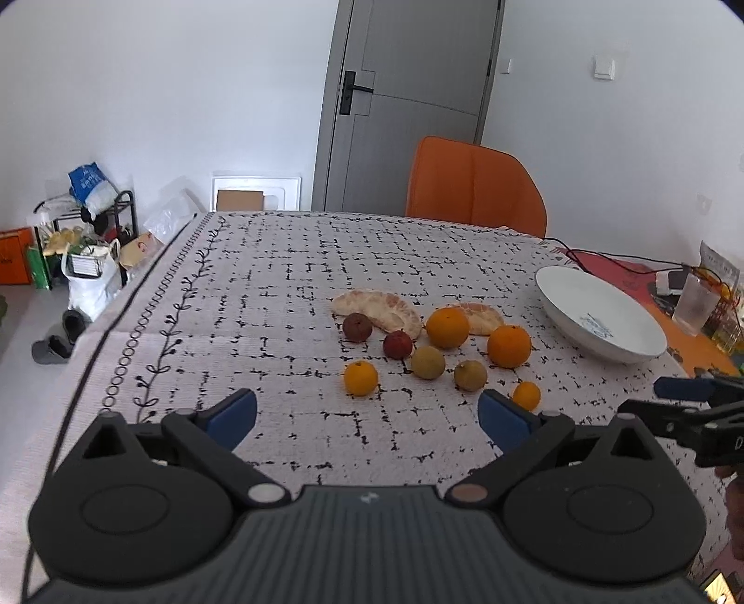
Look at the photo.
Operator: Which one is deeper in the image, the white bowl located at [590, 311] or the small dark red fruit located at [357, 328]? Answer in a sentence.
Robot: Of the small dark red fruit located at [357, 328] and the white bowl located at [590, 311], the one farther from the camera is the white bowl.
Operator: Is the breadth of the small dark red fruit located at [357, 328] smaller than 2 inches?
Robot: yes
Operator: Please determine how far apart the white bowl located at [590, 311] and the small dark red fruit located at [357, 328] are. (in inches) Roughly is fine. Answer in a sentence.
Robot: Taking depth into account, the white bowl located at [590, 311] and the small dark red fruit located at [357, 328] are 13 inches apart.
